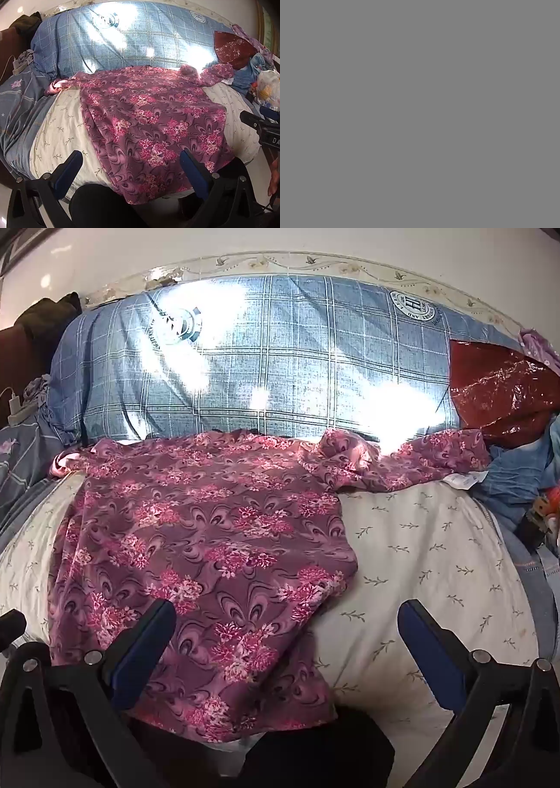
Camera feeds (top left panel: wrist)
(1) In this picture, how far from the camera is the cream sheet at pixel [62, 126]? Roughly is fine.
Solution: 25cm
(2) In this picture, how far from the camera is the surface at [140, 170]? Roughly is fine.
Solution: 19cm
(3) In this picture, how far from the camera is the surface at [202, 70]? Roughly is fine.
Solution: 59cm
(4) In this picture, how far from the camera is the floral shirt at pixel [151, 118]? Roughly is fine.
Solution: 27cm
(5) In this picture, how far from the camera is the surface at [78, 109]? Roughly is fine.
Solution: 29cm
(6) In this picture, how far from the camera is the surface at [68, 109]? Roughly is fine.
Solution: 29cm
